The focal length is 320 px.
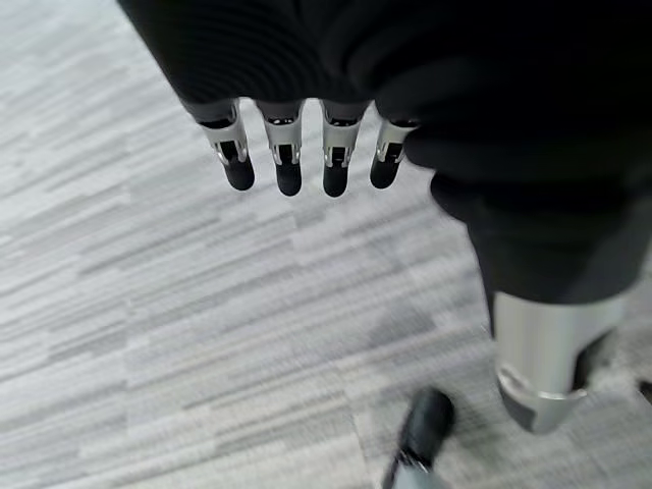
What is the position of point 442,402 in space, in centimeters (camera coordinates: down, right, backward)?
(22.6, 17.7, -51.4)

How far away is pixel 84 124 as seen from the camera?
114.3 centimetres

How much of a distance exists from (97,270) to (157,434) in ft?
1.565

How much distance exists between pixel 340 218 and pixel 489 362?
0.412 metres

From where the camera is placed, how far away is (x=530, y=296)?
0.127 m

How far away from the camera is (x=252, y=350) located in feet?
2.173

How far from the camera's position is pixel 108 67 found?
1254 millimetres

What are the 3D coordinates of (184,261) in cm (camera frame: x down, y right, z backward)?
(-0.3, -36.7, -79.8)

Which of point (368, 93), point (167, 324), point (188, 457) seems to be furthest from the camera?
point (167, 324)

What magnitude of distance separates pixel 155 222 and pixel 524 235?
3.154 ft

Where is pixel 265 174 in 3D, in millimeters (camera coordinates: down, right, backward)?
(-231, -175, -840)

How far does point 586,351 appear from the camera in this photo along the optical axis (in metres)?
0.138

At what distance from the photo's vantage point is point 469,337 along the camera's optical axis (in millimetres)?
569

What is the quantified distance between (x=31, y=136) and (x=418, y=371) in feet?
5.254

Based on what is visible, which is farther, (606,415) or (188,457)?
(188,457)

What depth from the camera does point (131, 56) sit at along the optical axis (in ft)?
4.068

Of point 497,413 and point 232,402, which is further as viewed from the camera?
point 232,402

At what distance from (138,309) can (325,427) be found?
53.5cm

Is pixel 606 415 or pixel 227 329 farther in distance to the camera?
pixel 227 329

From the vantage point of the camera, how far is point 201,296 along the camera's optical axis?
29.34 inches

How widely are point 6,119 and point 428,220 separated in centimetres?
175.9

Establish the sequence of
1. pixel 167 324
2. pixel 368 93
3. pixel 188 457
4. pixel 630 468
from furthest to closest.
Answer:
1. pixel 167 324
2. pixel 188 457
3. pixel 630 468
4. pixel 368 93

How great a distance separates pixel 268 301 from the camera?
0.697m
